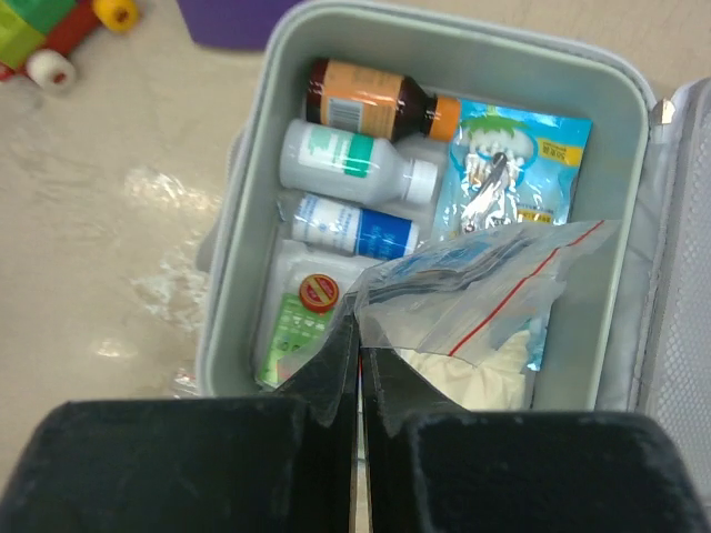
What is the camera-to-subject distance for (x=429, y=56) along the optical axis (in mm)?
267

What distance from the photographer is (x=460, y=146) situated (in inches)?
12.07

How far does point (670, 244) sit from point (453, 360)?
14.3cm

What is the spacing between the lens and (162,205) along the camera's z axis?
0.323 metres

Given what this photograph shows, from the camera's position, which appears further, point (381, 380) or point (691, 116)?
point (691, 116)

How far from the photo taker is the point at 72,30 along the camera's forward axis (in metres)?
0.308

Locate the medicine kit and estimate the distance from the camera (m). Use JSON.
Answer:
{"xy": [236, 255], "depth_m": 0.242}

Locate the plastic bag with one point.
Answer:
[489,278]

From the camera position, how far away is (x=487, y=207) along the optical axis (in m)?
0.300

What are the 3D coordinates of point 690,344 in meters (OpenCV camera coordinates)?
(0.175, 0.038, 0.231)

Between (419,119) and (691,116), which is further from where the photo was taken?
(419,119)

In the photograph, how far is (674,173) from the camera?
228mm

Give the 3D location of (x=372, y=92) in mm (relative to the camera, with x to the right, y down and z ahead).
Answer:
(5, -114, 274)

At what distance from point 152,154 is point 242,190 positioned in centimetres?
12.8

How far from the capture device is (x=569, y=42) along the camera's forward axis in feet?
0.786

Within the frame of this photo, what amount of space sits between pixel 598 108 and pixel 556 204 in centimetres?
6.5

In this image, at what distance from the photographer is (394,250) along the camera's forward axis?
0.928ft

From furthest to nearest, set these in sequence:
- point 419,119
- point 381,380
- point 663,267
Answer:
1. point 419,119
2. point 663,267
3. point 381,380

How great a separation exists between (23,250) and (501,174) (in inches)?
13.86
